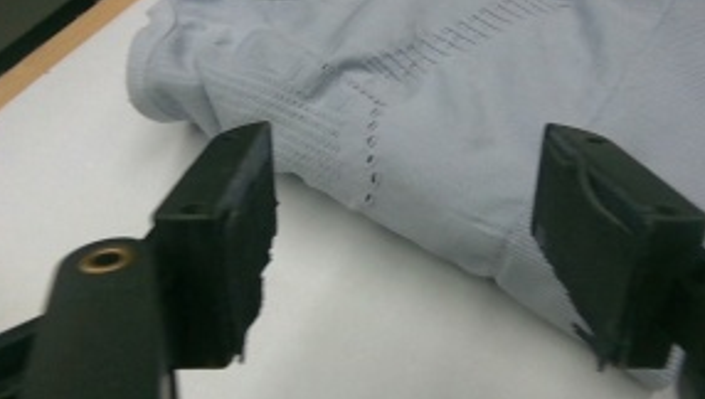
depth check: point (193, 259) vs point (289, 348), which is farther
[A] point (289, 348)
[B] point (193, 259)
[A] point (289, 348)
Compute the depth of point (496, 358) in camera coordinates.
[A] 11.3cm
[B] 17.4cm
[B] 17.4cm
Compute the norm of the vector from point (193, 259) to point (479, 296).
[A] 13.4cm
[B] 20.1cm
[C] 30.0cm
[A] 13.4cm
